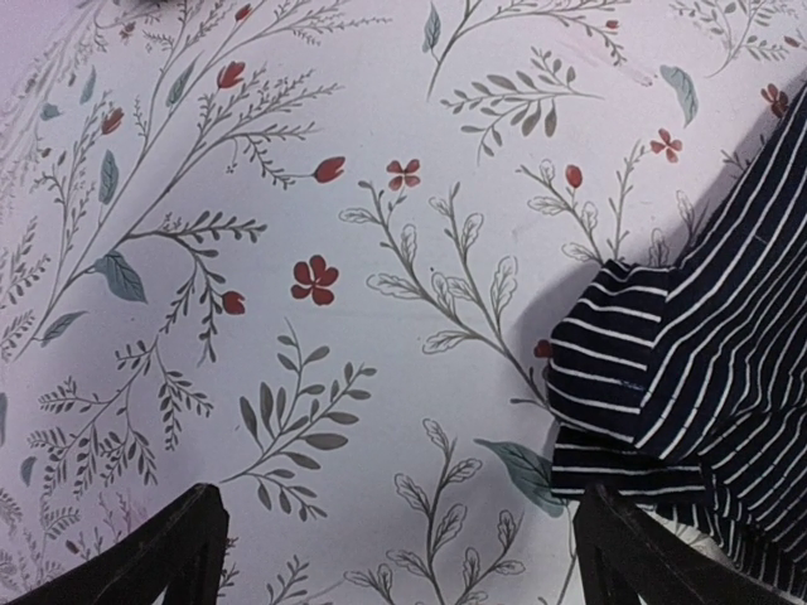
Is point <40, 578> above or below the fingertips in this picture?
below
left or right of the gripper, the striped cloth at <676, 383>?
right
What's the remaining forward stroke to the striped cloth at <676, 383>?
about 0.5 inches
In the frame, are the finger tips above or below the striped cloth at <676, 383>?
below
